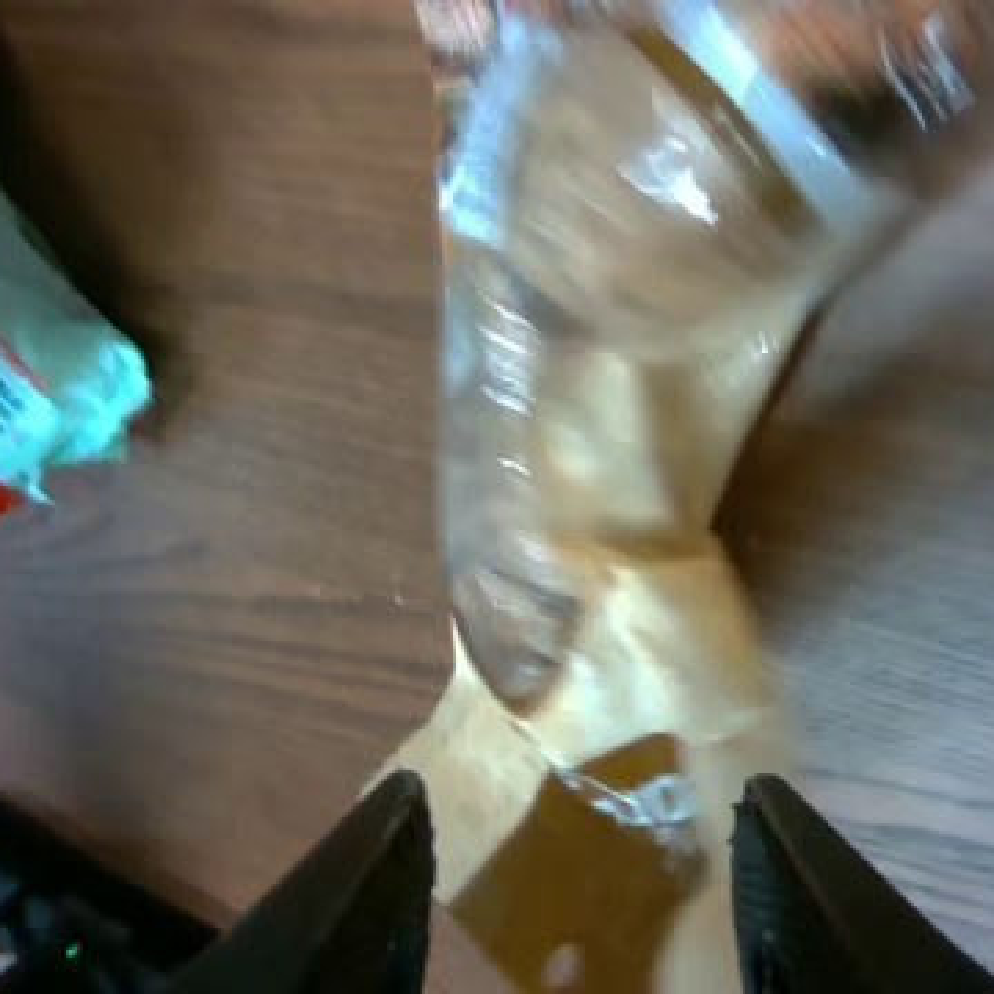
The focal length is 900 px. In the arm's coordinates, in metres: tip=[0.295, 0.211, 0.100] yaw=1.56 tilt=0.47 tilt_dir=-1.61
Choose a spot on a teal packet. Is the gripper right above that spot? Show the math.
Teal packet: at (23, 374)
Where the gripper would land: (824, 471)
Error right in the picture ≈ -0.207 m
Error up in the picture ≈ 0.003 m
Picture right, in the arm's axes = (cos(yaw), sin(yaw)) = (cos(1.56), sin(1.56)) = (0.011, 1.000)
Picture up, in the arm's axes = (-sin(yaw), cos(yaw)) = (-1.000, 0.011)
Move = error right * picture right + error up * picture up = -0.207 * (0.011, 1.000) + 0.003 * (-1.000, 0.011) = (-0.005, -0.207) m
Target = tip + move = (0.295, 0.211) + (-0.005, -0.207) = (0.290, 0.004) m
Length of the move = sqrt((-0.005)^2 + (-0.207)^2) = 0.207 m
Lined up (within 0.02 m)? 0.207 >= 0.02, so no
